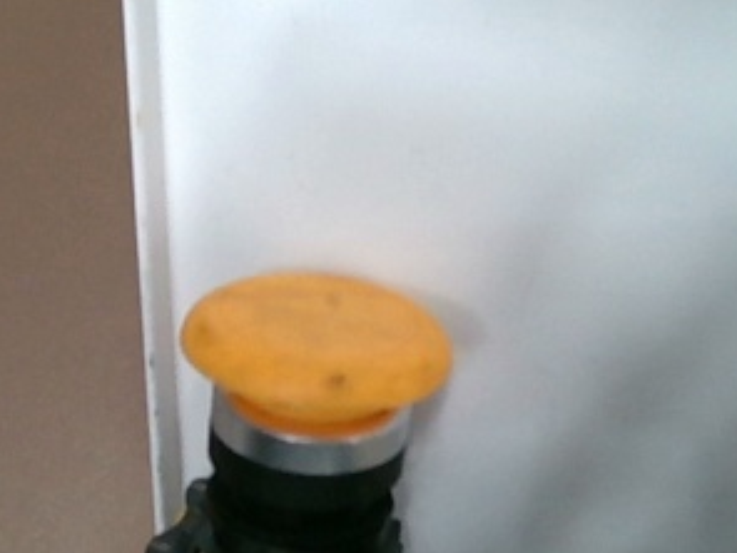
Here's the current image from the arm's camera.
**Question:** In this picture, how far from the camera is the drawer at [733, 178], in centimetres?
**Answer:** The drawer at [733, 178] sits about 13.7cm away.

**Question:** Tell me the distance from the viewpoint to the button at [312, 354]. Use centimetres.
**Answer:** I'd say 13.3cm.

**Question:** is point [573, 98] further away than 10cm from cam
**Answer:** Yep

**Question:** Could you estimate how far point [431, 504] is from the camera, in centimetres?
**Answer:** Approximately 16.0cm.

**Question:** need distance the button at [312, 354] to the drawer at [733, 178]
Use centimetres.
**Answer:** Around 6.4cm.

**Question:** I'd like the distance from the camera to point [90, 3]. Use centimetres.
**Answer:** Roughly 36.3cm.

